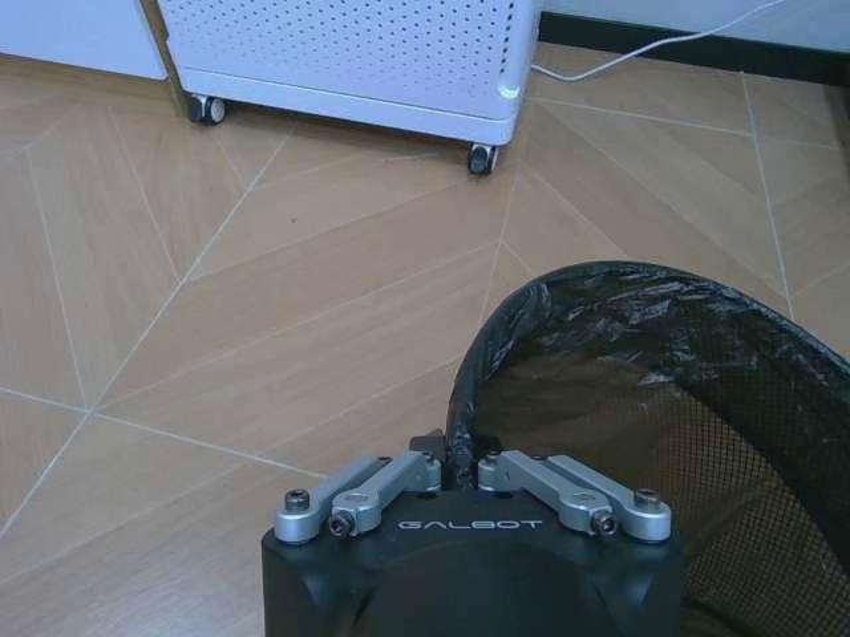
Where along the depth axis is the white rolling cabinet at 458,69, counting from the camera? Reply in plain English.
About 0.721 m.
